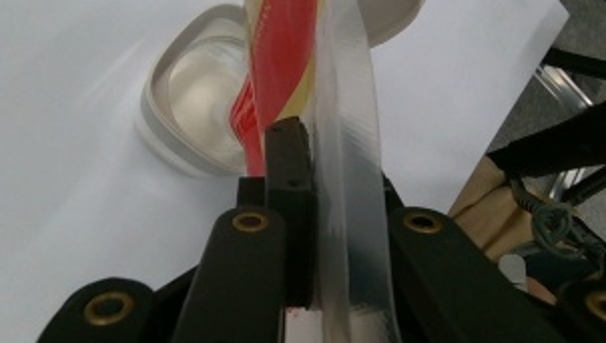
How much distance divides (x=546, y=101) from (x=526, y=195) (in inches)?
44.41

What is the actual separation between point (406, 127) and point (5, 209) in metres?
0.297

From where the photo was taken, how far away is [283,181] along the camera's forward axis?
8.8 cm

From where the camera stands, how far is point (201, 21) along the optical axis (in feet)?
0.672

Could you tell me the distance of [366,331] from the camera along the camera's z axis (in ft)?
0.229

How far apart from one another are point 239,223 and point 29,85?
248mm

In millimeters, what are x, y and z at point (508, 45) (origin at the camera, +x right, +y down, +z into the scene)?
(191, -119, 417)

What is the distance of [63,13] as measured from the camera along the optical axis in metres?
0.266

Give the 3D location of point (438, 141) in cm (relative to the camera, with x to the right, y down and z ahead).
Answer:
(11.4, -2.6, 38.2)

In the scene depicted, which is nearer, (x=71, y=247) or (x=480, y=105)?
(x=71, y=247)

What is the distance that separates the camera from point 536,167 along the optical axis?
554 mm

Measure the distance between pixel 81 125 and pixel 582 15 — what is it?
1.653 meters

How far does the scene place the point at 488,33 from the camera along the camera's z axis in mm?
408

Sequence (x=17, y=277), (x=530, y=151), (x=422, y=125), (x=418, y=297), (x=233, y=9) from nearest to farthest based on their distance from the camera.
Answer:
(x=418, y=297)
(x=233, y=9)
(x=17, y=277)
(x=422, y=125)
(x=530, y=151)

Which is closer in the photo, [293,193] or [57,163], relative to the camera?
[293,193]

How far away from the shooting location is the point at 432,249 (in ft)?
0.237

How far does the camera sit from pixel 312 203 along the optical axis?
0.087 meters

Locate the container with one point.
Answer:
(185, 105)

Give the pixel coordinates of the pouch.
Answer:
[281, 19]
